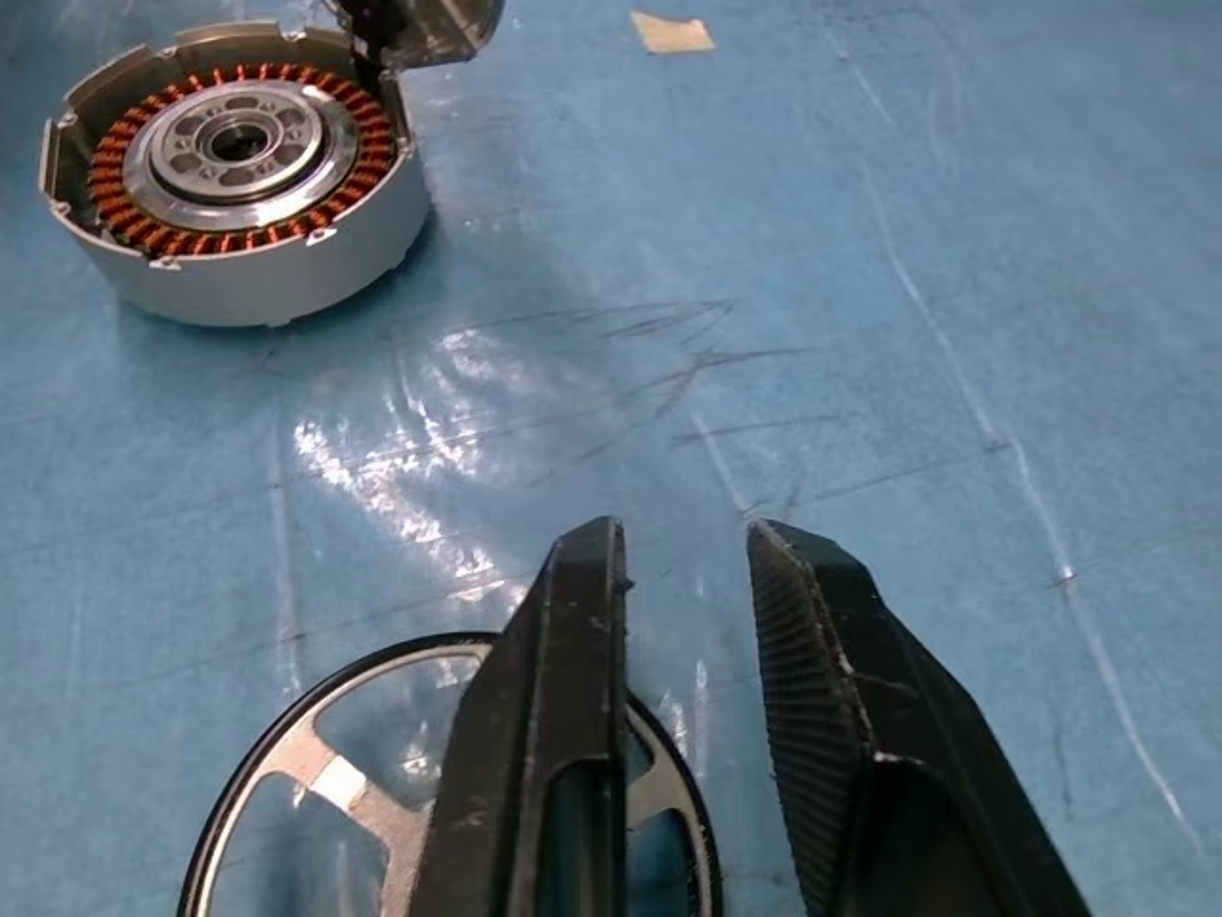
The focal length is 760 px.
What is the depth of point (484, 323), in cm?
20.6
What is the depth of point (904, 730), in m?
0.063
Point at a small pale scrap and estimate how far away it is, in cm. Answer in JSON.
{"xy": [673, 33], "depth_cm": 27.1}
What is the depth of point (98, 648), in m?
0.163
